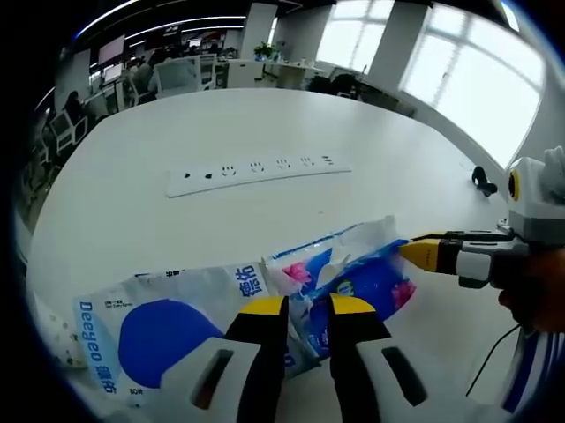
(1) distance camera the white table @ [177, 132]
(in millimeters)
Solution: 298 mm
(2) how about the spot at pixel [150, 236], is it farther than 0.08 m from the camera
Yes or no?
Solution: Yes
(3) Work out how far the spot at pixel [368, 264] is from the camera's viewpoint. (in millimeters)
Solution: 159 mm
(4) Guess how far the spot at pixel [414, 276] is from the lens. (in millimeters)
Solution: 199 mm
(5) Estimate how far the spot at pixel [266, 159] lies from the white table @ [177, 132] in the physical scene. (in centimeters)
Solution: 22.3 cm
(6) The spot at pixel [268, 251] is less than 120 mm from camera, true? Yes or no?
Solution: No
